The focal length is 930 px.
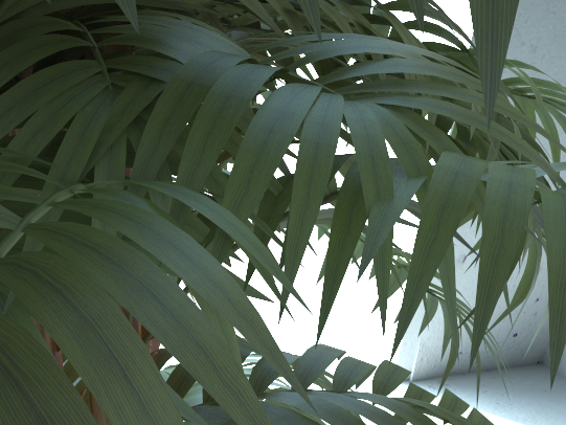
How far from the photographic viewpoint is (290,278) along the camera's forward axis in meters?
0.26

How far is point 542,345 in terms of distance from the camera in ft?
8.41

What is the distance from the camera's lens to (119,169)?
0.30 m

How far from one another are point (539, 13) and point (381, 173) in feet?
5.24

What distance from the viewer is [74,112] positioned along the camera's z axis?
303 millimetres

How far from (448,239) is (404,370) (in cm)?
29

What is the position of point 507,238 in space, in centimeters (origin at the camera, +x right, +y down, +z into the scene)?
(6, 1, 25)

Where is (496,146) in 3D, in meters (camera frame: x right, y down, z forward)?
(0.12, -0.04, 0.52)

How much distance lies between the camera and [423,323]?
830 millimetres

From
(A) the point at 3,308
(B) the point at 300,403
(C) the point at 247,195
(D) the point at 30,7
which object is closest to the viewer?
(C) the point at 247,195

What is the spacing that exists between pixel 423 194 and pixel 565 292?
7 centimetres

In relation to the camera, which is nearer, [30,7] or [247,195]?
[247,195]

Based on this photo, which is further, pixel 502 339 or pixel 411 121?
pixel 502 339

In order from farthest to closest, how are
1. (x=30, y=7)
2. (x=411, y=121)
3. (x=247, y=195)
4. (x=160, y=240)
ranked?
(x=30, y=7) → (x=411, y=121) → (x=247, y=195) → (x=160, y=240)

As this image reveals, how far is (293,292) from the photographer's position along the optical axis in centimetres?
23

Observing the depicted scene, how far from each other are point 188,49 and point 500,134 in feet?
0.39

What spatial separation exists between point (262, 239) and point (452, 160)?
7 centimetres

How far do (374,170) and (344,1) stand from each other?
10.2 inches

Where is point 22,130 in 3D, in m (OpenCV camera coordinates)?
(-0.08, -0.03, 0.29)

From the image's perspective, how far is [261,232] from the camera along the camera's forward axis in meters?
0.30

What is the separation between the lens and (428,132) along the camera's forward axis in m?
0.31

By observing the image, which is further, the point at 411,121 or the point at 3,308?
the point at 411,121

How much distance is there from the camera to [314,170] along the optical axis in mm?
277
